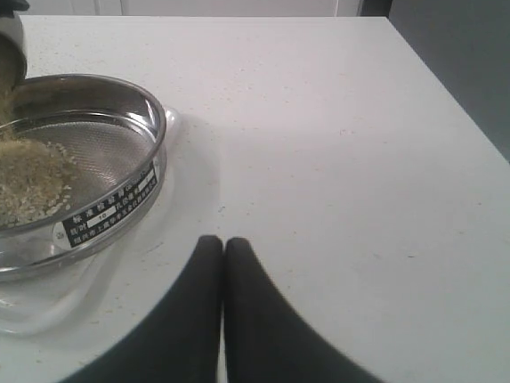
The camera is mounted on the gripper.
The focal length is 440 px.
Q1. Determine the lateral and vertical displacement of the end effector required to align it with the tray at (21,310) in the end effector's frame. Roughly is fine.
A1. Left by 13 cm, then down by 12 cm.

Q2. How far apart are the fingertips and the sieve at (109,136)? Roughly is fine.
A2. 32 cm.

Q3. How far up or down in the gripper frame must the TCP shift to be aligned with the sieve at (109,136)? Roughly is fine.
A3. Down by 6 cm.

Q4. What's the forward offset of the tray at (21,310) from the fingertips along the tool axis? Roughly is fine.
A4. 13 cm.

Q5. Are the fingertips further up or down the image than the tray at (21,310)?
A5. Up.

